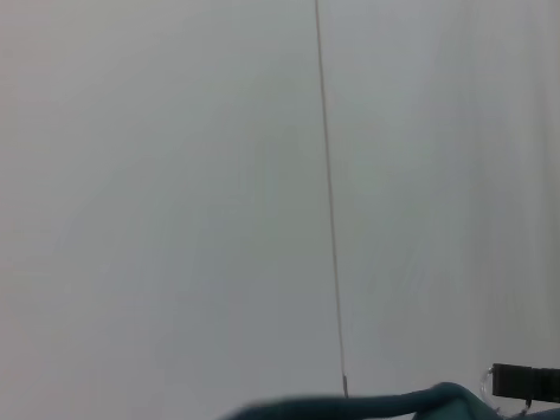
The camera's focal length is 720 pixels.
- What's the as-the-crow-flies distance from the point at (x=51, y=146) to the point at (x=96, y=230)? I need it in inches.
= 2.4
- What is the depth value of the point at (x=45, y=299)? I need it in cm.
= 44.2
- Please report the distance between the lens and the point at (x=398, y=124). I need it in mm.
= 820
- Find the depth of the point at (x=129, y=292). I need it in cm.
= 49.3
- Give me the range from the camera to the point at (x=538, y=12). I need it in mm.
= 1255
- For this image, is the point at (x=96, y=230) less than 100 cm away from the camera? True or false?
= True.
